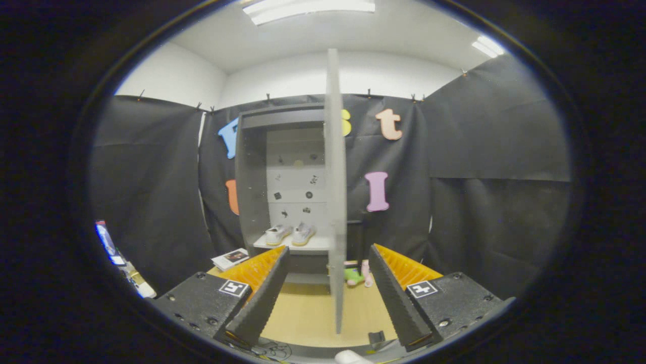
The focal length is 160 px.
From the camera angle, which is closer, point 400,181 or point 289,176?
point 289,176

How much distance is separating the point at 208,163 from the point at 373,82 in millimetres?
1563

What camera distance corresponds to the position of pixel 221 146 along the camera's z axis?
1.071 m

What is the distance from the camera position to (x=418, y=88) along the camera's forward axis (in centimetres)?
103.9

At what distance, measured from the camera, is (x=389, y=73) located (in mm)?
1069

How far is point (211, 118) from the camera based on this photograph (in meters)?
1.008

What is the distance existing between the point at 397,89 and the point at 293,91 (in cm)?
89.0

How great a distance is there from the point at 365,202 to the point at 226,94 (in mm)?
1800

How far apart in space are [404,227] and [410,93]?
4.214 ft

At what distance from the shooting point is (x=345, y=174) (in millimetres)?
1133

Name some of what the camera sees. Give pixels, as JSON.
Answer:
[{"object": "door", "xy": [335, 201]}, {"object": "shelf", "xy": [292, 245]}, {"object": "cabinet", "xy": [251, 177]}]

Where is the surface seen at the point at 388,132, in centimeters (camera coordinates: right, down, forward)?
(44.7, -43.9, 108.4)

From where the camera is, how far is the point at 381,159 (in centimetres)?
111.9

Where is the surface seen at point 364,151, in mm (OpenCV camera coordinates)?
(261, -262, 1112)

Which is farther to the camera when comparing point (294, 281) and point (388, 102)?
point (388, 102)

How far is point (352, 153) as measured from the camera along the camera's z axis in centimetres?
112.6

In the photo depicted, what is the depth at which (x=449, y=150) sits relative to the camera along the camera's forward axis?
809 millimetres

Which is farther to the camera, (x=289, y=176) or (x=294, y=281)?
(x=289, y=176)
